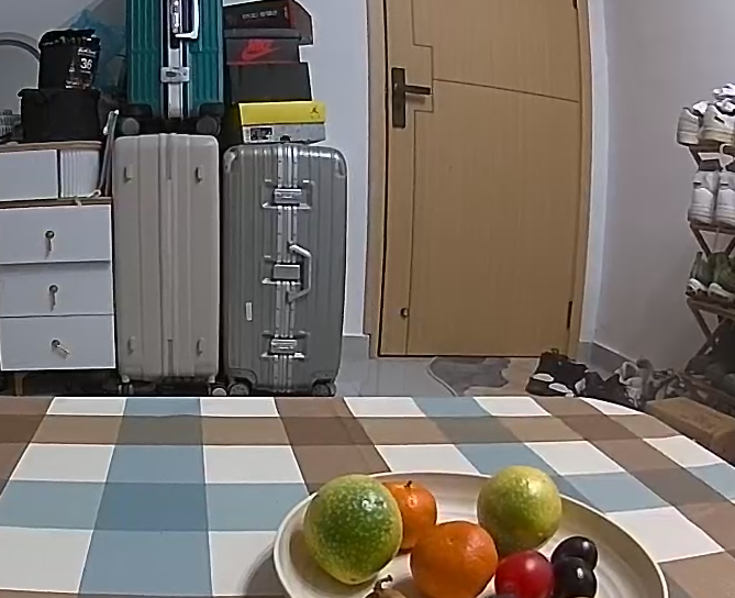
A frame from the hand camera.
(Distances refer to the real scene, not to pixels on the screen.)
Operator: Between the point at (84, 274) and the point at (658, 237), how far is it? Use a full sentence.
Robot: The direct distance between the point at (658, 237) and the point at (84, 274) works out to 2.46 m.
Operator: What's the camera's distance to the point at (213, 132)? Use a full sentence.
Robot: Relative to the camera, the point at (213, 132) sits at a depth of 2.23 m.
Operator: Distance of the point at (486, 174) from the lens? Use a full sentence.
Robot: The camera is separated from the point at (486, 174) by 3.25 m.
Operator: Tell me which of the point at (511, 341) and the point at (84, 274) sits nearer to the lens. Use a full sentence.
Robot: In the comparison between the point at (511, 341) and the point at (84, 274), the closer to the camera is the point at (84, 274).
